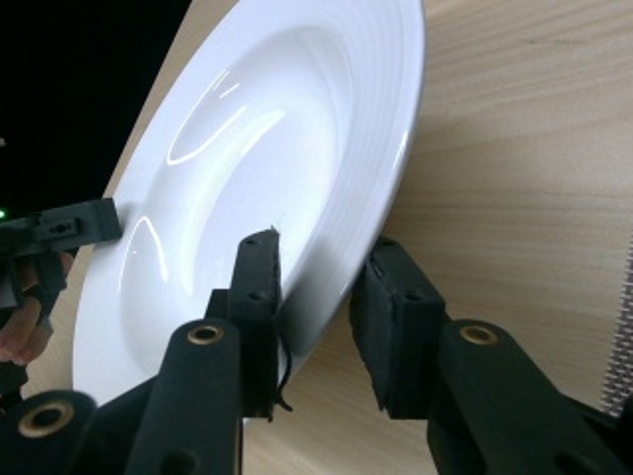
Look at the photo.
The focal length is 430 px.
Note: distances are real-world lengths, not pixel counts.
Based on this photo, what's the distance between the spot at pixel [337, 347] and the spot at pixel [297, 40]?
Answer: It comes to 13.2 centimetres.
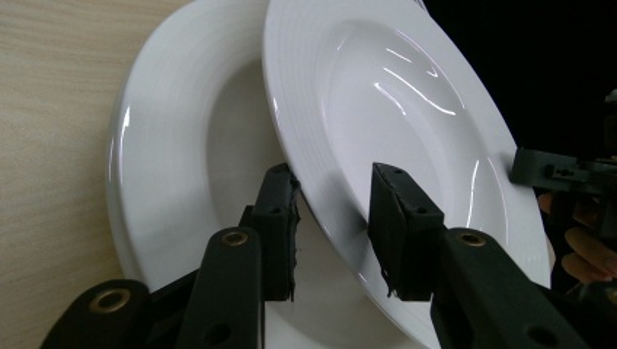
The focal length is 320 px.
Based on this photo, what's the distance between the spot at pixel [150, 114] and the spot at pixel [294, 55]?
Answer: It comes to 5.2 centimetres.
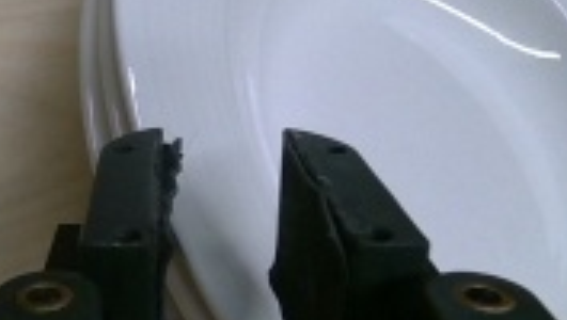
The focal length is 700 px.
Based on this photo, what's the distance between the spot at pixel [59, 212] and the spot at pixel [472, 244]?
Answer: It comes to 11.9 centimetres.
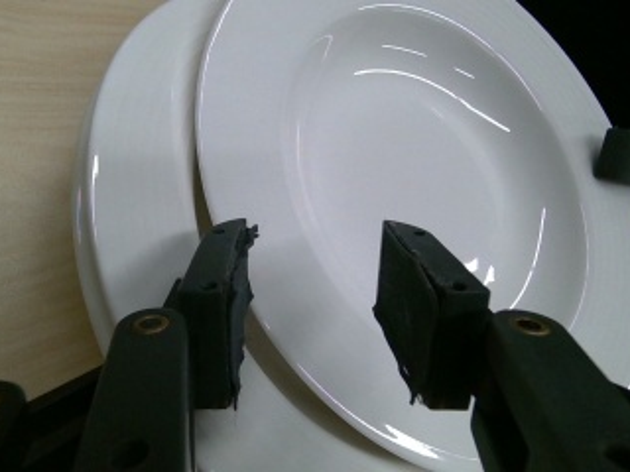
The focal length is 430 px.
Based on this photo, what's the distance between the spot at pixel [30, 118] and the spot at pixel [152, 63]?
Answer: It comes to 4.8 centimetres.
